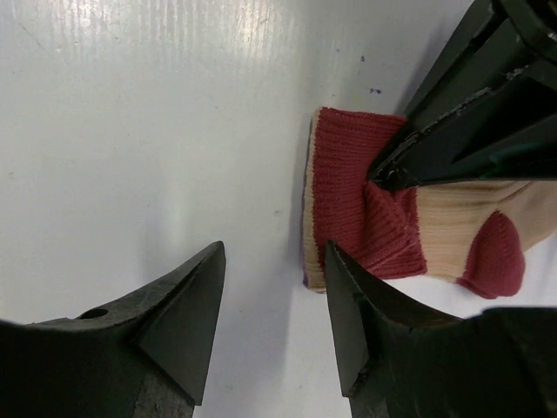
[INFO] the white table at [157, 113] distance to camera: 13.9 centimeters
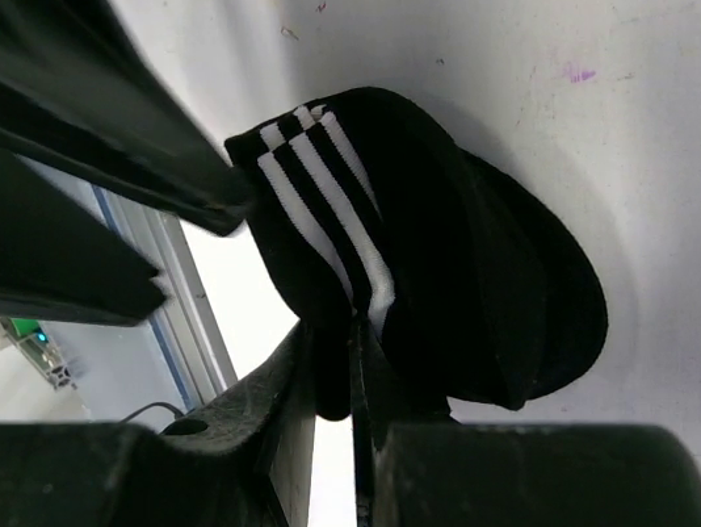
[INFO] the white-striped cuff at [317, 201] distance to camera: 12.7 centimeters
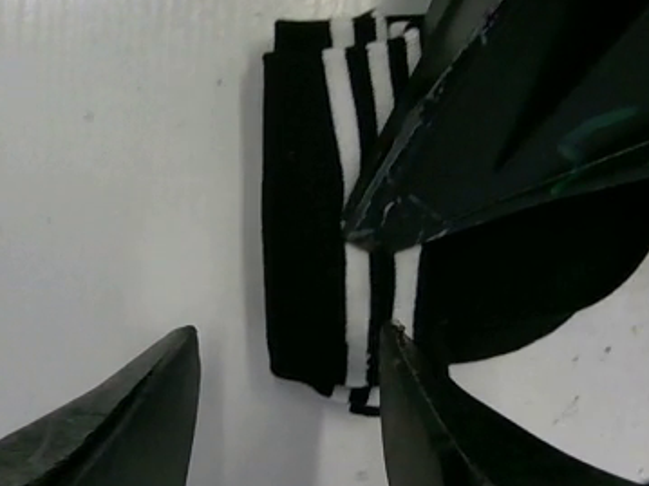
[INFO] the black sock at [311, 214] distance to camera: 16.2 centimeters
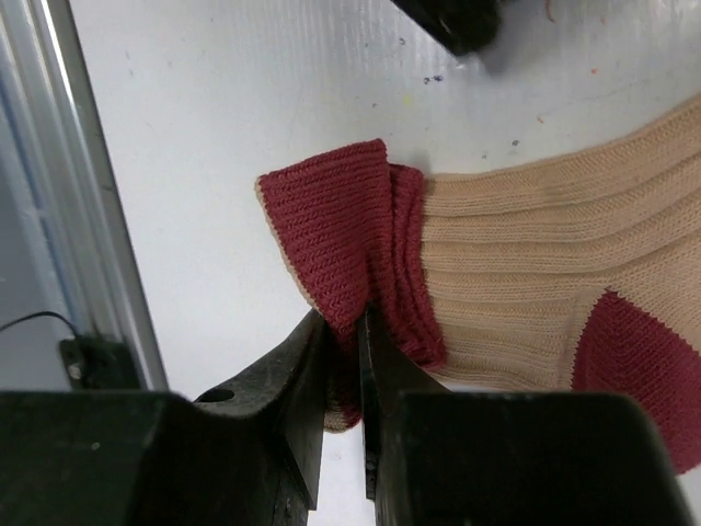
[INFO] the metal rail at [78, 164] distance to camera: 24.0 centimeters
